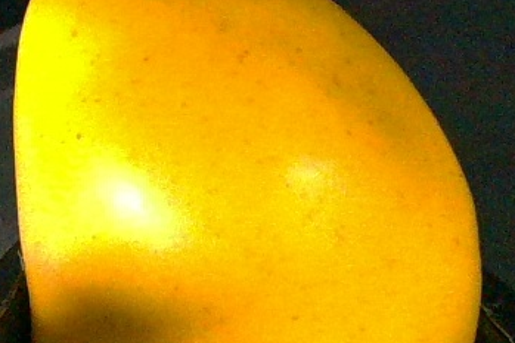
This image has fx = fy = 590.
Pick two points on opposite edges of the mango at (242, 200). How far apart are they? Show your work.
Physical size: about 5.8 cm
Opposite edges: (18, 200), (472, 200)
Apparent size = 472 - 18 = 454 px
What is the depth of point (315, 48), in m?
0.072
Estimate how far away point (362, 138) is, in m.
0.066
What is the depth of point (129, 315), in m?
0.067
